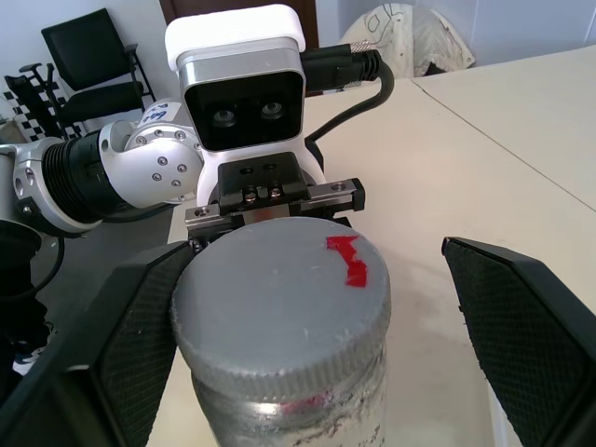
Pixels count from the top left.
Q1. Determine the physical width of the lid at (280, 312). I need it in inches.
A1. approximately 1.7 inches

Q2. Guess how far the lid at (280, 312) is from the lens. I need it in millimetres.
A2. approximately 74 millimetres

